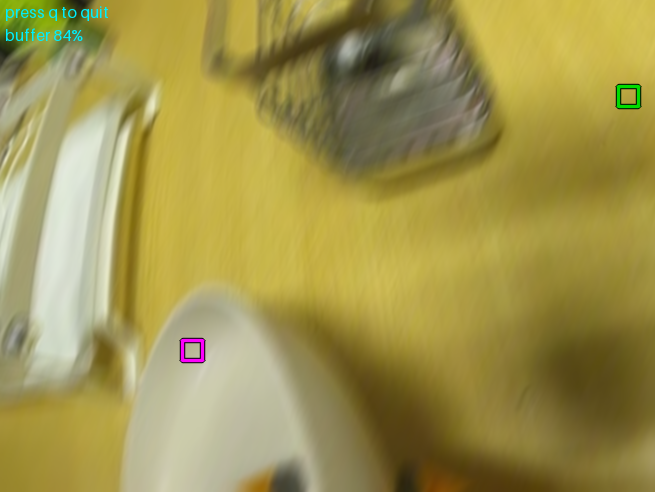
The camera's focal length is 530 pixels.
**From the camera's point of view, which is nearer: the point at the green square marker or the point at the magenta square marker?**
the point at the green square marker

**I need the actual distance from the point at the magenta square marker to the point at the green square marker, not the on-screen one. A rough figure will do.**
approx. 9 inches

